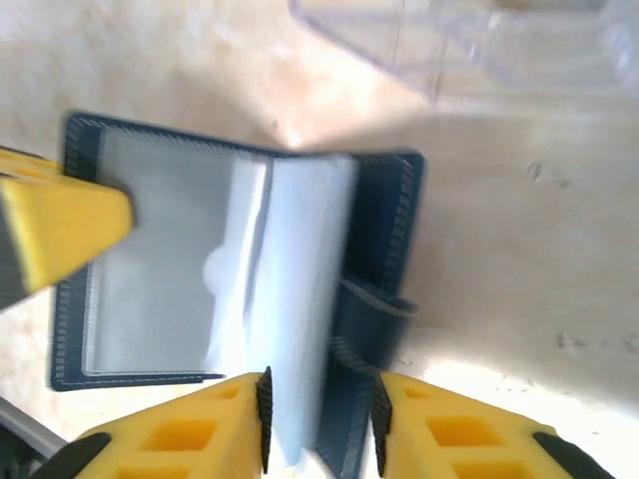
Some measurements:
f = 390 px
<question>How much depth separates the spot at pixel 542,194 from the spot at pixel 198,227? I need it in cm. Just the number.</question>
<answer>2.8</answer>
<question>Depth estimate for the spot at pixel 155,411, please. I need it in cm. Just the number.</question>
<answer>7.1</answer>
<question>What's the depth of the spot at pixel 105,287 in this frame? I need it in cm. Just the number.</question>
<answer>14.5</answer>
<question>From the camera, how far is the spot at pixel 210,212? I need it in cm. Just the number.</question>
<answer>15.5</answer>
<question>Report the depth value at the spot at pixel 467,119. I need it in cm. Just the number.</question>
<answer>13.6</answer>
